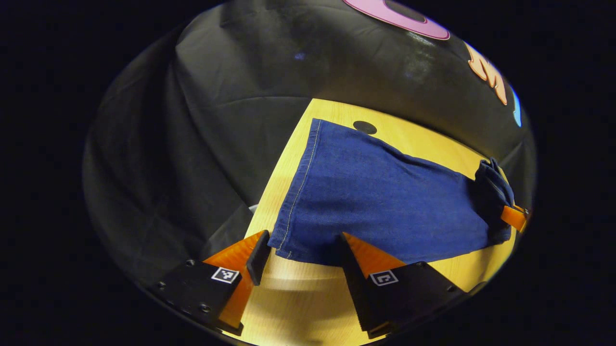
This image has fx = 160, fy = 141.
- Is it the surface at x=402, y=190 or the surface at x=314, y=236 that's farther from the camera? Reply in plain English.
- Of the surface at x=402, y=190 and the surface at x=314, y=236, the one sitting further away is the surface at x=402, y=190.
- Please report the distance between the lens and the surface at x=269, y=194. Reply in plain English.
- In camera coordinates, the surface at x=269, y=194 has a depth of 0.165 metres.
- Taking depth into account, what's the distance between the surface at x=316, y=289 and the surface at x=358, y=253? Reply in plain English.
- Measured point to point, the surface at x=316, y=289 and the surface at x=358, y=253 are 0.057 metres apart.
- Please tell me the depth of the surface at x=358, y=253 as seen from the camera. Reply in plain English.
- From the viewpoint of this photo, the surface at x=358, y=253 is 0.086 metres away.
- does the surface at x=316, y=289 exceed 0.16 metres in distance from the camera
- no
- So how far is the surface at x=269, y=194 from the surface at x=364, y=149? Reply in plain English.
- A string stretched from the surface at x=269, y=194 to the surface at x=364, y=149 would measure 0.155 metres.
